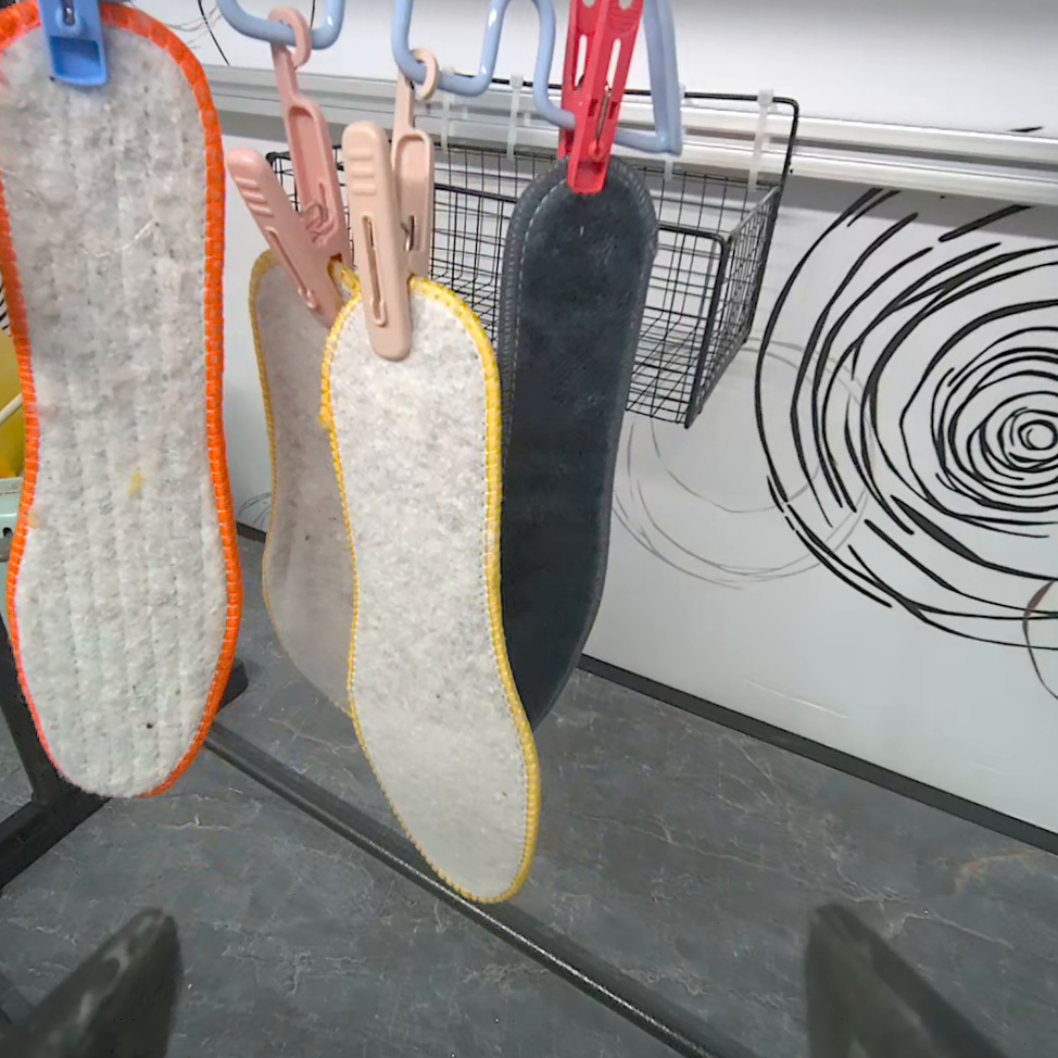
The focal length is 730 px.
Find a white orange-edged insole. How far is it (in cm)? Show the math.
Pixel: (116, 411)
Edge pixels: (93, 88), (146, 795)
Size in pixels = sqrt((146 - 93)^2 + (795 - 88)^2) = 709 px
True size: about 17.4 cm
Distance = focal length * true size / size in pixels = 730 * 17.4 / 709 = 17.9 cm
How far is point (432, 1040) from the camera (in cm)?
39.0
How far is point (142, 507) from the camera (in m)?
0.19
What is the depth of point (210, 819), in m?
0.50
